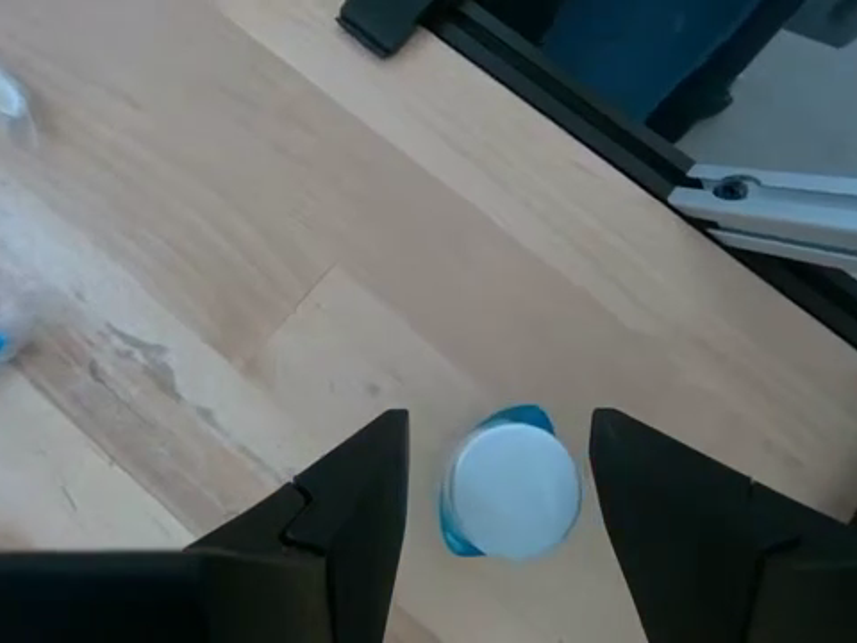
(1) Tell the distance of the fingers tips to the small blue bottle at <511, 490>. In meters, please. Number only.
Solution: 0.020
